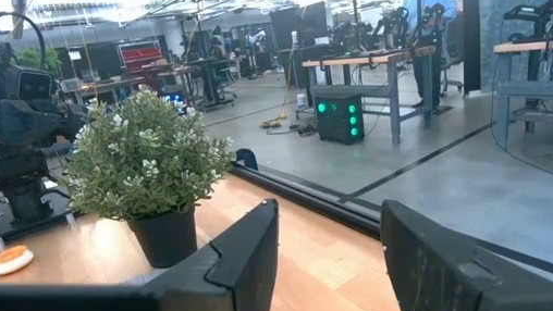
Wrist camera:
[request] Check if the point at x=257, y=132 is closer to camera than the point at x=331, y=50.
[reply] No.
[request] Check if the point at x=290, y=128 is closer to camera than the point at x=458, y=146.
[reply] No.
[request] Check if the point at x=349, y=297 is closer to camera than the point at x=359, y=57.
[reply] Yes.
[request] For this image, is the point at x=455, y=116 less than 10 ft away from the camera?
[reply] No.
